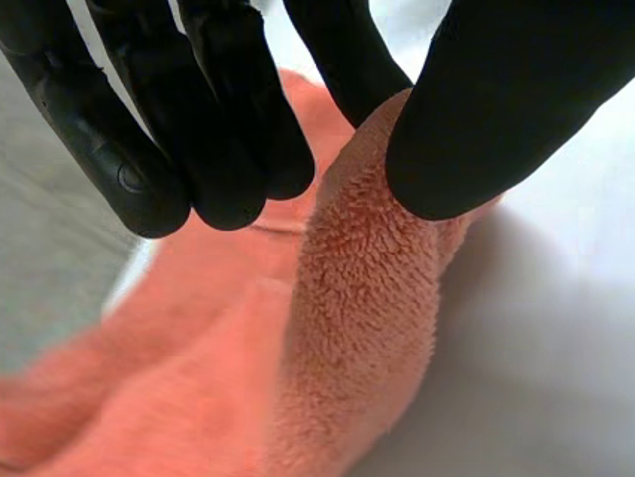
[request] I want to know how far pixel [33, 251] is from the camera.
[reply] approximately 60.7 centimetres
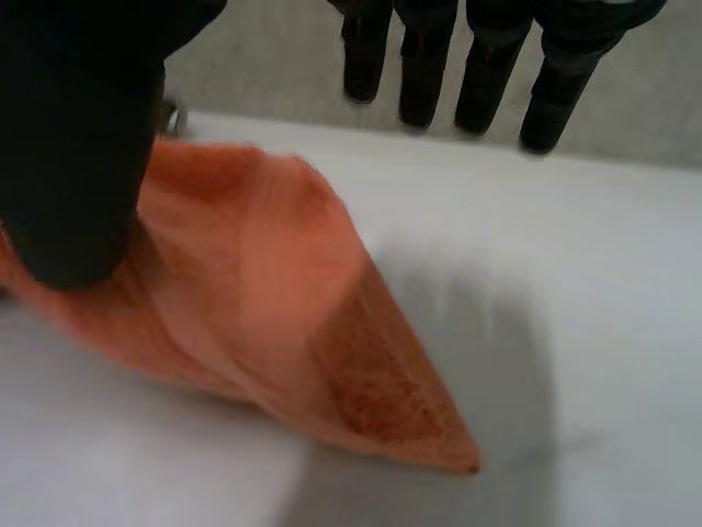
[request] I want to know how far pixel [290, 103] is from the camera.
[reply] approximately 65.7 centimetres
